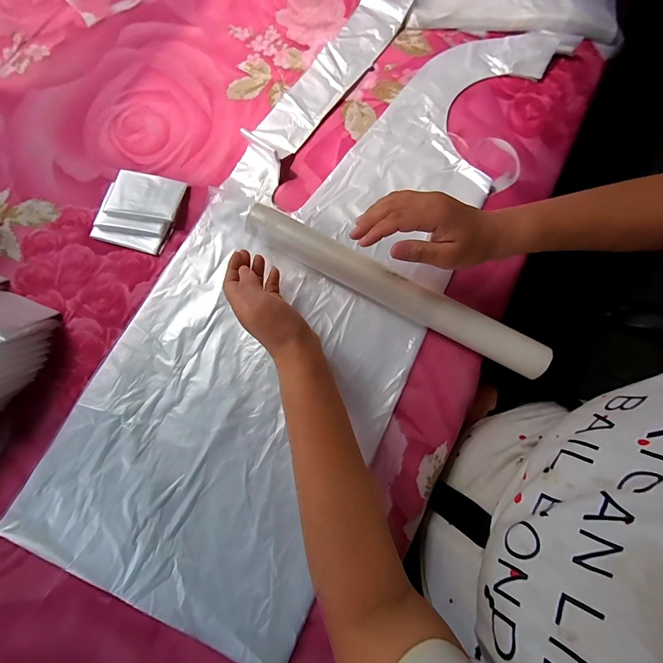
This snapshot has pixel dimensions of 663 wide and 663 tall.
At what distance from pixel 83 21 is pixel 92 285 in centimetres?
40.6

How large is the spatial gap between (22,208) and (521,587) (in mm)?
618

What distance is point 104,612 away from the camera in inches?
12.24

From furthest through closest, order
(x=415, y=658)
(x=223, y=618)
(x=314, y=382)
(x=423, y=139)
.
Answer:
(x=423, y=139) → (x=223, y=618) → (x=314, y=382) → (x=415, y=658)

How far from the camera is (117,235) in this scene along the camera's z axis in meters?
0.397

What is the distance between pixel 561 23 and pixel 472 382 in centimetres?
53.8

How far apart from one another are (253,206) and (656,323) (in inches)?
18.17

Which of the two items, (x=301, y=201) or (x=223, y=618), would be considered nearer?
(x=223, y=618)

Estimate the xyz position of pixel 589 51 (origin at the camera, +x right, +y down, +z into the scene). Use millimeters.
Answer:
(372, -403, 477)

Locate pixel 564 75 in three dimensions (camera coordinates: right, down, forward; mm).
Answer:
(328, -361, 467)

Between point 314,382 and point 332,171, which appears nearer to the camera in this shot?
point 314,382

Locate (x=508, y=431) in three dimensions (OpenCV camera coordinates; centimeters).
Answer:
(19.8, 11.2, 37.0)

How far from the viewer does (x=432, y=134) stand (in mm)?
439

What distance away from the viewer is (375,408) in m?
0.363

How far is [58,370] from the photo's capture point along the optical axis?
1.192 ft

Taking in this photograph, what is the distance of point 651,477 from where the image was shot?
195 mm

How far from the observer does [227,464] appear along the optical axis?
346mm

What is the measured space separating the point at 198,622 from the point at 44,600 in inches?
5.76

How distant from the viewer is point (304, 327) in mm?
285

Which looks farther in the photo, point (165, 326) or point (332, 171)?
point (332, 171)

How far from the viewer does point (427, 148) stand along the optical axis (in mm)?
438

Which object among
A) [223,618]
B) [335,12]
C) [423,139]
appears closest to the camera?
[223,618]

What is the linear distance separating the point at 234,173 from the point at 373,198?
7.11 inches
